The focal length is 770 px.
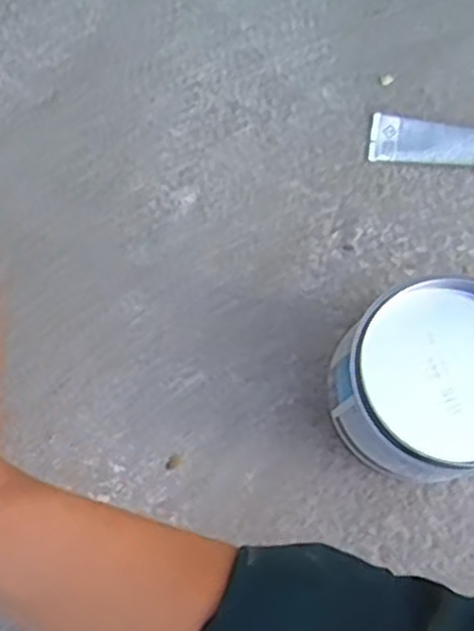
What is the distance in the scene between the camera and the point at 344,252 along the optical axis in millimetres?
700

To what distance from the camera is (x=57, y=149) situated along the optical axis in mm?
694

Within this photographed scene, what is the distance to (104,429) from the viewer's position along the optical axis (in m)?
0.628

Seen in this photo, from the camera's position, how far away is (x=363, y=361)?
60.2 cm

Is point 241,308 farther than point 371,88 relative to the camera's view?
No

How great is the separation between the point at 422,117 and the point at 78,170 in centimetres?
32.2

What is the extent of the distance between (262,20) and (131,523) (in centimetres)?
56.3

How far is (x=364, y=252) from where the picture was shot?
2.310 feet

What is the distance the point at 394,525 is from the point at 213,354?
206mm

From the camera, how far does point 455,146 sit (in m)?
0.718

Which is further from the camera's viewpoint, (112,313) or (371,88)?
(371,88)

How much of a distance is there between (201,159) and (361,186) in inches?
5.86

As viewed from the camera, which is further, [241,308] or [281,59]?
[281,59]

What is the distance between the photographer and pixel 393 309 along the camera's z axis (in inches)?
24.32

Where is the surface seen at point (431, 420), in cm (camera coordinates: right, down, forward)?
(14.9, 8.2, 60.4)

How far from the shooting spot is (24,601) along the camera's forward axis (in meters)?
0.296

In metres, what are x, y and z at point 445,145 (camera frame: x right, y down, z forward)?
(0.185, -0.151, 0.723)

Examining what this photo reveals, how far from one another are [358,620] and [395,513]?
33.1 centimetres

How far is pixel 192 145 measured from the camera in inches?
28.01

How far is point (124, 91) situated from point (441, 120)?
29.5cm

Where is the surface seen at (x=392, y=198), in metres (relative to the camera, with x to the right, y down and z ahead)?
(0.139, -0.104, 0.722)
